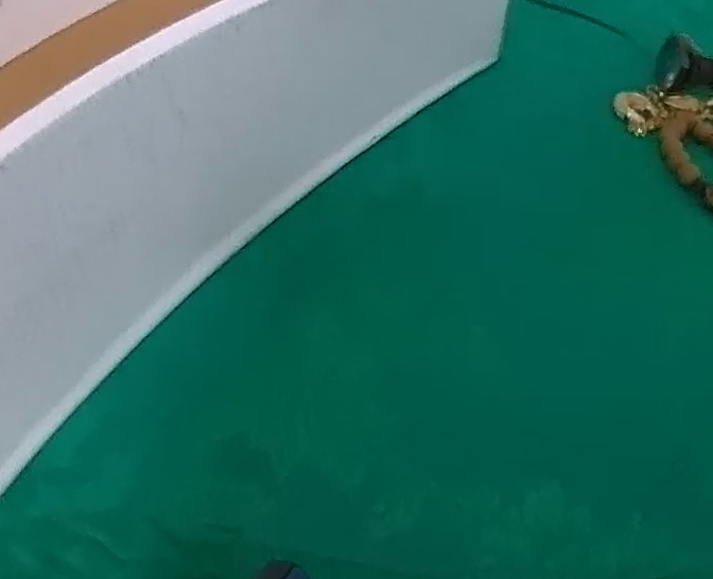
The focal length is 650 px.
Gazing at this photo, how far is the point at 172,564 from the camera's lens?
0.562 ft

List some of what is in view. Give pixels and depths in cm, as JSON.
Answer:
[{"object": "green cloth", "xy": [551, 382], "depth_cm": 20.7}]

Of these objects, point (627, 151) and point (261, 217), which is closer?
point (261, 217)

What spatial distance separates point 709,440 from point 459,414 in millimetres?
84

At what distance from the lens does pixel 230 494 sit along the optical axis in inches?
7.32

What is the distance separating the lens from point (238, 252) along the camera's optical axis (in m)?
0.256

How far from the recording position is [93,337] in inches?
8.26

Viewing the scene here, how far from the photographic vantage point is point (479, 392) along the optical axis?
206 millimetres

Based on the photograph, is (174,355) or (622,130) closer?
(174,355)

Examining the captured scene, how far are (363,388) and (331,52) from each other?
129 mm

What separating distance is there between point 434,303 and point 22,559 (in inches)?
6.55

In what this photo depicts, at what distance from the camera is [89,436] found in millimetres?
203

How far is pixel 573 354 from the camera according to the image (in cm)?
21.4

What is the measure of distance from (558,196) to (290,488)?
17.0cm

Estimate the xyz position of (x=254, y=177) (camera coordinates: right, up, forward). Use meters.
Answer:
(-0.040, 0.043, 0.246)

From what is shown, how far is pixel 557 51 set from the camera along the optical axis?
37.4 centimetres

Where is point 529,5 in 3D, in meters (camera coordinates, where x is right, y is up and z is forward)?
(0.110, 0.207, 0.427)

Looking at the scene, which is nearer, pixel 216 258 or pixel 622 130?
pixel 216 258
